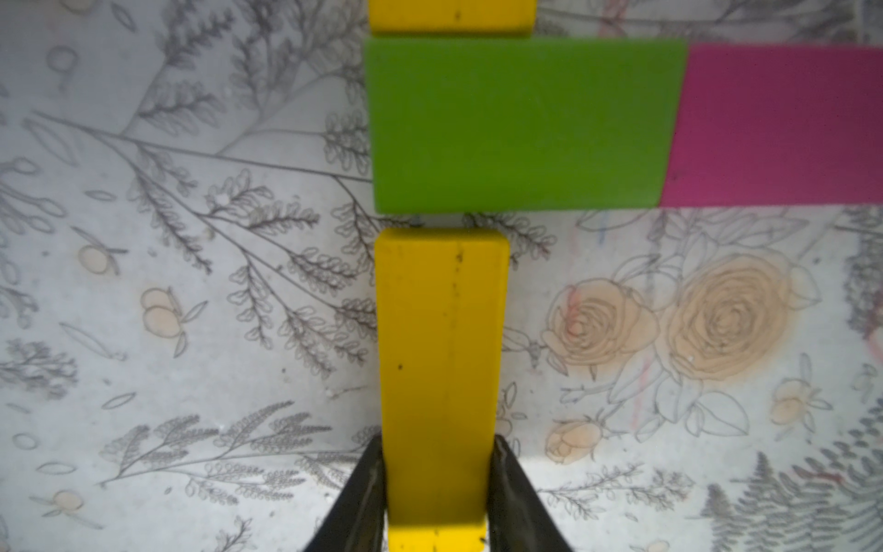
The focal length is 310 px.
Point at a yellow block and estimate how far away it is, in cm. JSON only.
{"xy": [442, 335], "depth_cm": 7.3}
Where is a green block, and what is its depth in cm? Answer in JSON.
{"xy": [521, 124], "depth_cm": 6.0}
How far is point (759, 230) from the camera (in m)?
0.08
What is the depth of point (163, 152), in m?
0.07
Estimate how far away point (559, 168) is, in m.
0.06
